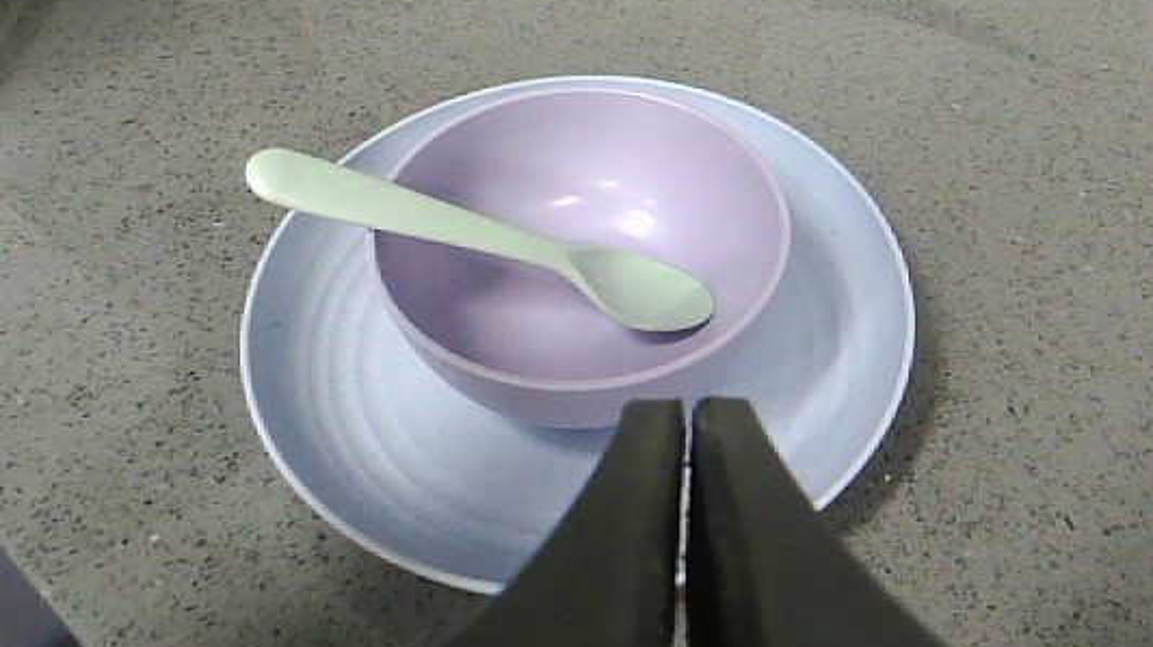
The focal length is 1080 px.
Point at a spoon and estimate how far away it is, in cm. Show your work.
Pixel: (637, 288)
Edge pixels: (254, 157), (711, 317)
Size in pixels = sqrt((711 - 254)^2 + (317 - 157)^2) = 484 px
Real size: about 15.8 cm
Depth = focal length * real size / size in pixels = 1080 * 15.8 / 484 = 35.3 cm
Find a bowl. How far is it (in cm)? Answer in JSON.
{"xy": [574, 163], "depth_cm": 41.0}
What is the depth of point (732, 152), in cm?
38.5
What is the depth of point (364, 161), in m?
0.415
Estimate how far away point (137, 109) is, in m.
0.480
